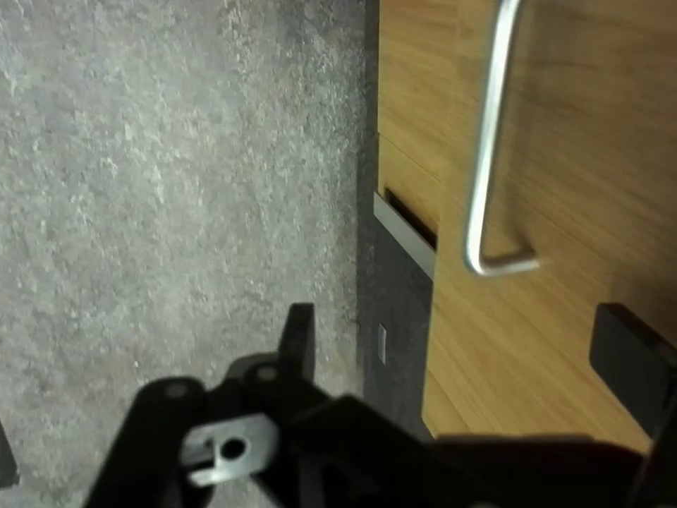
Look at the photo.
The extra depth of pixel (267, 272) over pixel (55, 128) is 11 in.
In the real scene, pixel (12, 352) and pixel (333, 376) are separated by 28 in, point to point.
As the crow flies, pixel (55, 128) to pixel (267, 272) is 19 in.
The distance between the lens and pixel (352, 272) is 47 in.
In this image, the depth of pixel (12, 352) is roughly 40 in.
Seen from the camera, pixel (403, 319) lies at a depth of 35 in.
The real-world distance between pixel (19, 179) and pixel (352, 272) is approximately 26 in.
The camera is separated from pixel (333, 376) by 53 in.
